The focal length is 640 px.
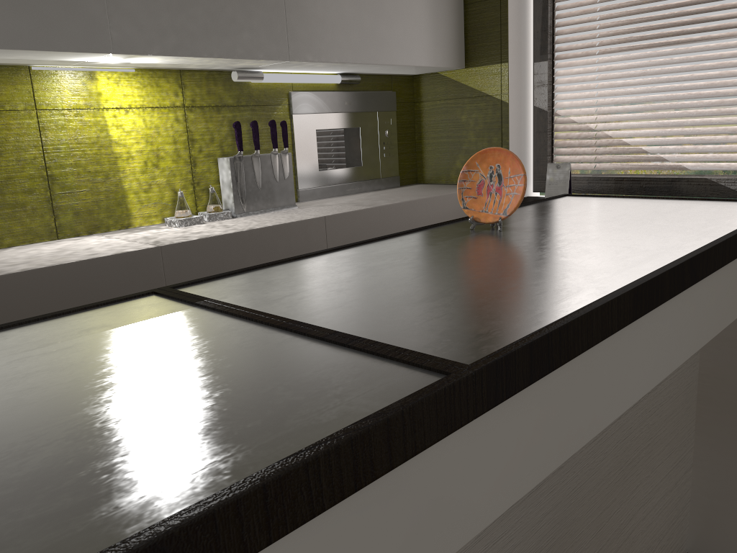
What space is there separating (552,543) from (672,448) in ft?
2.29

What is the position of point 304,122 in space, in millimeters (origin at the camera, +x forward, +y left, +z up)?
(2753, 278, 666)

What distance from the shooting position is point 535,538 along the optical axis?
1262mm

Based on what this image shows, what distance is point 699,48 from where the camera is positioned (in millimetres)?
2491

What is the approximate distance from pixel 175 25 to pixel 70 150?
54cm

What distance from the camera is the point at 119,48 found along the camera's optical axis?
1832mm

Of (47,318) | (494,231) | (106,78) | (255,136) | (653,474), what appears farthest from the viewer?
(255,136)

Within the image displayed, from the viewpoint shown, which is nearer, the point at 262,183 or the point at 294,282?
the point at 294,282

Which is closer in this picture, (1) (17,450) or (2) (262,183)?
(1) (17,450)

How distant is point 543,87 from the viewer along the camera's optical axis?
2928 millimetres

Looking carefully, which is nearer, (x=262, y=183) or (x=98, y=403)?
(x=98, y=403)

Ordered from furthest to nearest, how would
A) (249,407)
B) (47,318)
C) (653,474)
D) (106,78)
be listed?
(106,78) → (653,474) → (47,318) → (249,407)

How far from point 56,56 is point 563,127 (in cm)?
212

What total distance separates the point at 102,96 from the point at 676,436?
2.09 metres

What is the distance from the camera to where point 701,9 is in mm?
2464

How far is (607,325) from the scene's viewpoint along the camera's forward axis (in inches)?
34.6

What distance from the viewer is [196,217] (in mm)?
2256

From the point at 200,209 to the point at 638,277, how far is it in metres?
1.82

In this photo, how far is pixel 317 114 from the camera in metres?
2.80

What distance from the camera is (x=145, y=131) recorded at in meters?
2.26

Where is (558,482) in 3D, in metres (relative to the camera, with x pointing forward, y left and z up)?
(1.31, -0.39, -0.42)

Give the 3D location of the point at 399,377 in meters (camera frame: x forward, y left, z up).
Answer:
(0.66, -0.03, -0.10)

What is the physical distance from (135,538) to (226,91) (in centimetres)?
228
